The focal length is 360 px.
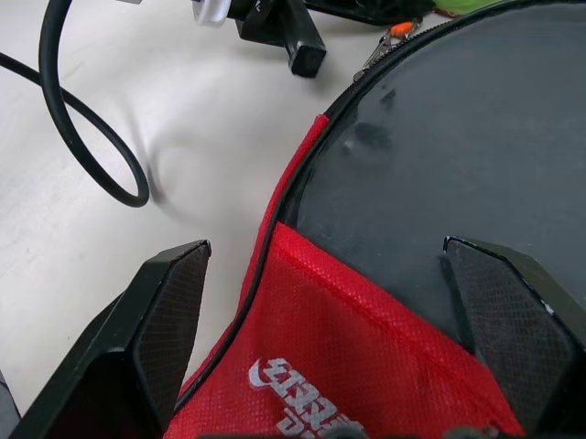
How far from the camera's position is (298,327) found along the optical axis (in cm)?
11.2

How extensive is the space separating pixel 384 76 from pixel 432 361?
0.12 m

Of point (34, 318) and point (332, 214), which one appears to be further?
point (34, 318)

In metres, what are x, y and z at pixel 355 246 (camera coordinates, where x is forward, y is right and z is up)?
(0.123, 0.023, -0.009)

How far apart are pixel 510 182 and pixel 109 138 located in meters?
0.20

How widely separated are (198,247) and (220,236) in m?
0.07

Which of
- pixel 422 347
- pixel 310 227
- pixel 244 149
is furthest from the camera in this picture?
pixel 244 149

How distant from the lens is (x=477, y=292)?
8.8 centimetres

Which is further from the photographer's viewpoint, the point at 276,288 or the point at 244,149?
the point at 244,149

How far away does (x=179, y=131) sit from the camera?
20.6 centimetres

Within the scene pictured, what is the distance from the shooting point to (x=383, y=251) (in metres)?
0.12

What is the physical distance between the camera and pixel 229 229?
167mm

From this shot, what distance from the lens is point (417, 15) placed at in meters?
0.20

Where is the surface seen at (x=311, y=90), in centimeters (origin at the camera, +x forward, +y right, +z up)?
(19.4, 1.3, 7.0)

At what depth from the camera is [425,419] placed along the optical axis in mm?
92

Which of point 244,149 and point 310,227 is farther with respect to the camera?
point 244,149

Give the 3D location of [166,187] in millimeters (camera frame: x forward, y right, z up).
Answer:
(189, -64, 17)

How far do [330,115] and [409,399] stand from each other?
0.11 meters

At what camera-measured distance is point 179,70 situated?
23.2 cm

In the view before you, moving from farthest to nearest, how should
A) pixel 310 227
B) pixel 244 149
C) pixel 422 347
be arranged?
pixel 244 149, pixel 310 227, pixel 422 347

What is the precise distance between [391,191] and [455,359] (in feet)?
0.19

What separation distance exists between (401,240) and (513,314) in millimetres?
49

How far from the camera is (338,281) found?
112 millimetres
